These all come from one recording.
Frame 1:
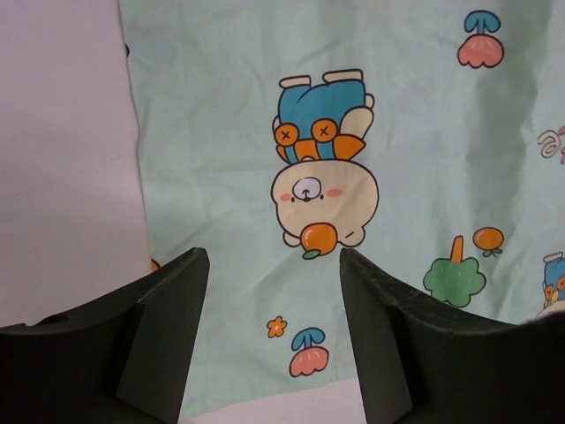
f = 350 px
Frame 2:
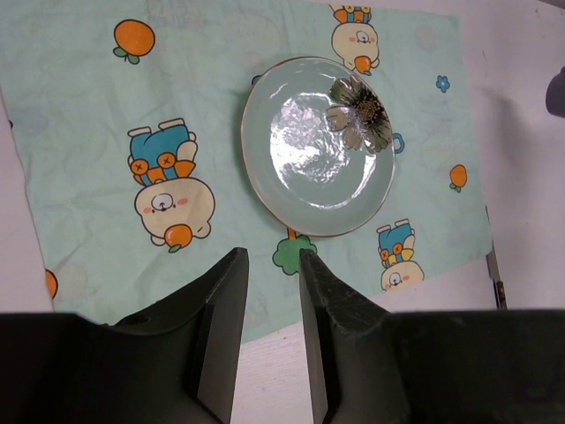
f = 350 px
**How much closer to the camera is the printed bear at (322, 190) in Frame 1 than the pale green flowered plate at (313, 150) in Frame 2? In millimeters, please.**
156

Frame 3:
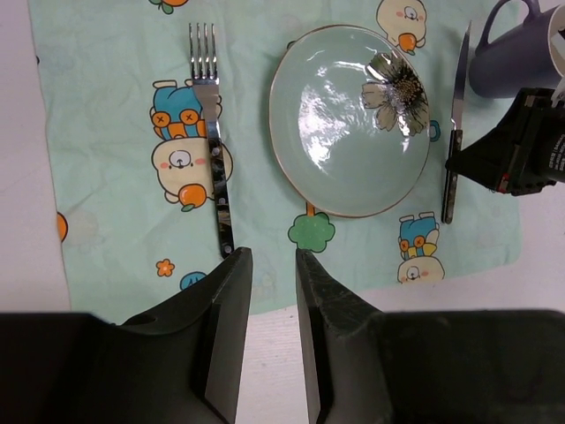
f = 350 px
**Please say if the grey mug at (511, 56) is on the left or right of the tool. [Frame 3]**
right

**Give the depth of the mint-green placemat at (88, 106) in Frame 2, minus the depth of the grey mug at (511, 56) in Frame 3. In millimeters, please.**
-84

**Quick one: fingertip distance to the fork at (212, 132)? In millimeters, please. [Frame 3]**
202

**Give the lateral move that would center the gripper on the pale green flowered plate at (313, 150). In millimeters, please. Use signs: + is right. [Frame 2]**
39

